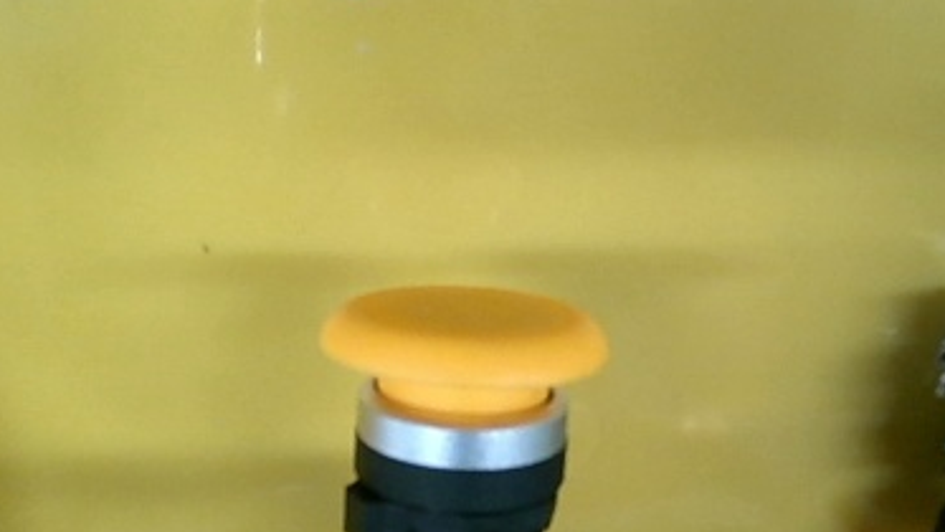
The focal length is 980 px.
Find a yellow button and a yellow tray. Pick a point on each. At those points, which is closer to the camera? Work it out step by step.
Yellow button: pixel (449, 353), depth ≈ 13.5 cm
Yellow tray: pixel (158, 24), depth ≈ 16.0 cm
Comparison: 13.5 < 16.0
Closer to the camera: yellow button
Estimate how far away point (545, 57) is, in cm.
17.0
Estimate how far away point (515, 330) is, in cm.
14.0
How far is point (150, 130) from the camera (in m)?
0.17
